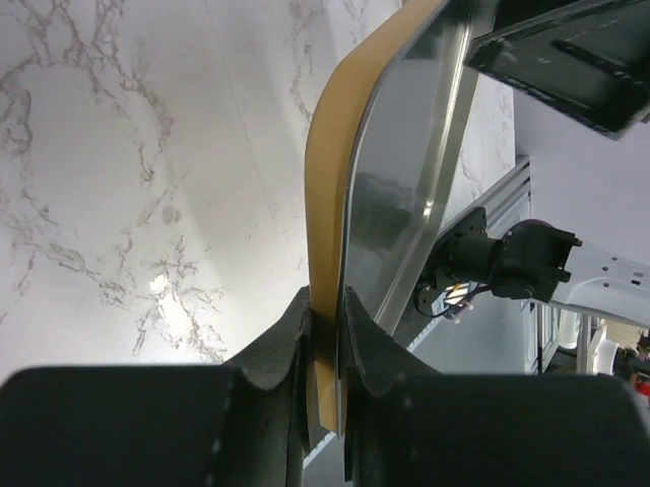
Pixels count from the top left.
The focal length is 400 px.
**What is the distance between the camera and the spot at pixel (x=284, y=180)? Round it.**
About 34 centimetres

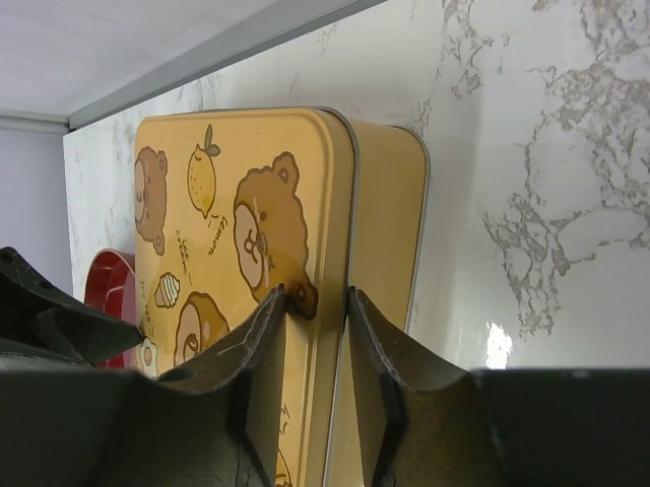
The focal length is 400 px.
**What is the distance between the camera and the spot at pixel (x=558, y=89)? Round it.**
About 13 centimetres

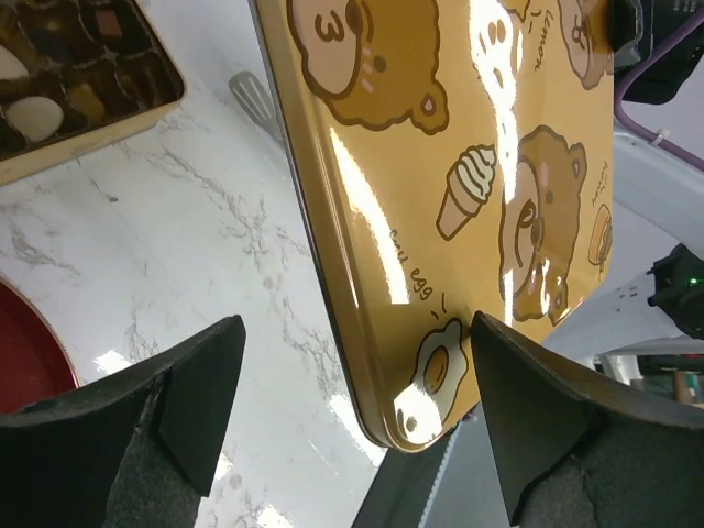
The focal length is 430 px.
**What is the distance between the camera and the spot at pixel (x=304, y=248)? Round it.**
About 51 centimetres

